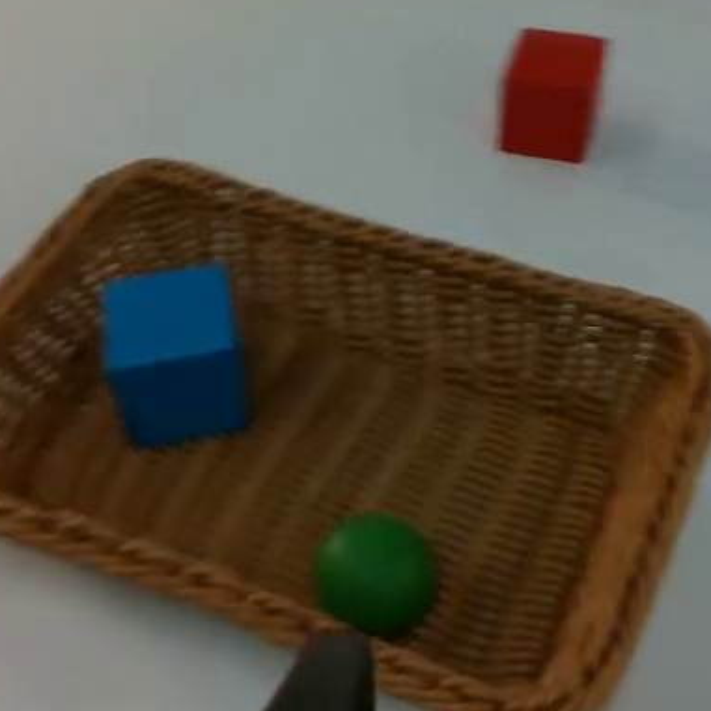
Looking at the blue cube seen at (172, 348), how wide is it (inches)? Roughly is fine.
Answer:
Roughly 2 inches.
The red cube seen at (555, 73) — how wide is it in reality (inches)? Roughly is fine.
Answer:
Roughly 2 inches.
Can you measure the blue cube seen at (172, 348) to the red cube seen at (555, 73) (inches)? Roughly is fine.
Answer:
Roughly 11 inches.
